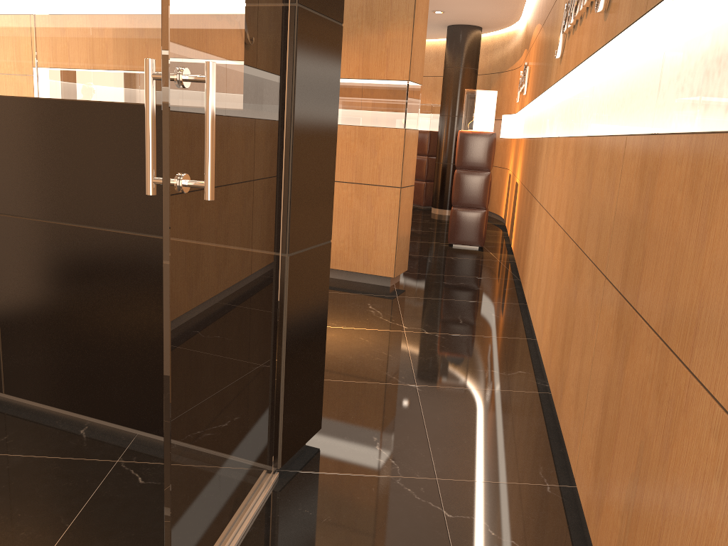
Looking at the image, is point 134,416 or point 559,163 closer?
point 134,416

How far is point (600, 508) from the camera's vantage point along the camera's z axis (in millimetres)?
2049

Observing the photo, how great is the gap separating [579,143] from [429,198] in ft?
30.1

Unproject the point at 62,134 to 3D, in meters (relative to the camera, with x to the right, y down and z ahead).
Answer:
(-1.25, -0.58, 2.63)

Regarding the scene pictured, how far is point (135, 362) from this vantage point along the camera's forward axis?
2.71 meters

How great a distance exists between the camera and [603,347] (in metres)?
2.24

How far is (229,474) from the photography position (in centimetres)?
204

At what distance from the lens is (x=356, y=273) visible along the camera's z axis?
19.7ft

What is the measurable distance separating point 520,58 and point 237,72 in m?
9.56

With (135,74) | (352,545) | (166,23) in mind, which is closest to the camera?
(166,23)

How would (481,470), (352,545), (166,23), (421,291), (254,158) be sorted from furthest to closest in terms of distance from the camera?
(421,291)
(481,470)
(352,545)
(254,158)
(166,23)

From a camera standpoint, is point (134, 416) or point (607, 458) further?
point (134, 416)

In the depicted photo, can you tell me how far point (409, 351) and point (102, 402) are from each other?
2004 mm

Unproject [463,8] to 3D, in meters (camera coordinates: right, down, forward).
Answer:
(1.50, -4.01, 9.56)

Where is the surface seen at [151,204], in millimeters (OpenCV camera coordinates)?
(-855, -275, 2531)

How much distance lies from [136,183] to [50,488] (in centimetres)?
122

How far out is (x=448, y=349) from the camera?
168 inches

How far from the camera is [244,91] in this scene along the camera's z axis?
1.84 metres

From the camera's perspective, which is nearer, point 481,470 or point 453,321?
point 481,470

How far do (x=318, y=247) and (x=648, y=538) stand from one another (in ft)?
5.14

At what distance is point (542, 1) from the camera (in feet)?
23.2

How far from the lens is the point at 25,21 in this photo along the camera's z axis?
8.52 ft

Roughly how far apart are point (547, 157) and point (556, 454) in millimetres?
2613
